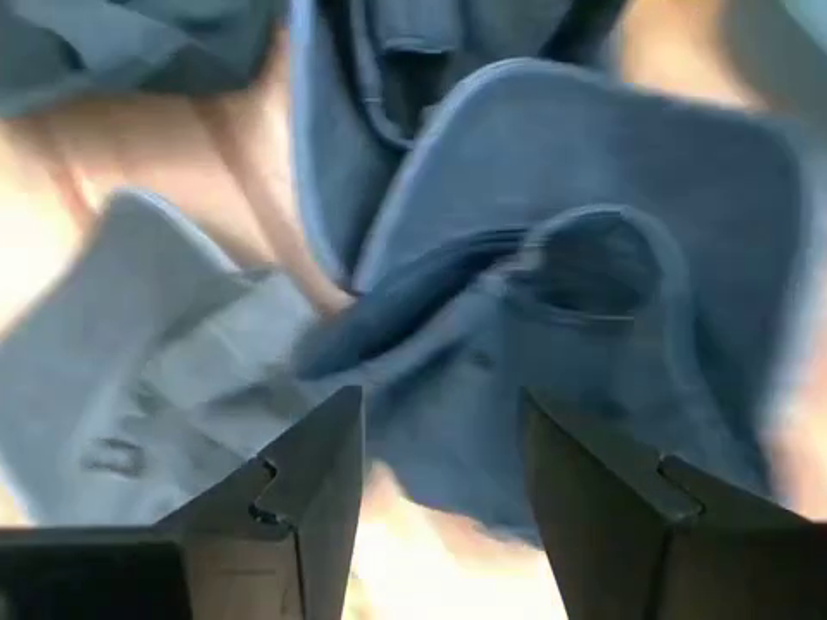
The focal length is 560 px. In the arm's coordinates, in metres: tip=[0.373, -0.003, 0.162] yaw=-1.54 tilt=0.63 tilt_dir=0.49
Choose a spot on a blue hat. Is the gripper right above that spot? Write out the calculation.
Blue hat: at (576, 274)
Spot straight below the gripper: (527, 415)
Error right in the image ≈ 0.026 m
Error up in the image ≈ 0.063 m
Image right, in the arm's axes = (cos(yaw), sin(yaw)) = (cos(-1.54), sin(-1.54)) = (0.031, -1.000)
Image up, in the arm's axes = (-sin(yaw), cos(yaw)) = (1.000, 0.031)
Move = error right * image right + error up * image up = 0.026 * (0.031, -1.000) + 0.063 * (1.000, 0.031) = (0.064, -0.024) m
New position = tip + move = (0.373, -0.003) + (0.064, -0.024) = (0.437, -0.027) m
Distance to move = sqrt(0.064^2 + (-0.024)^2) = 0.068 m
Lined up (within 0.02 m)? 0.068 >= 0.02, so no
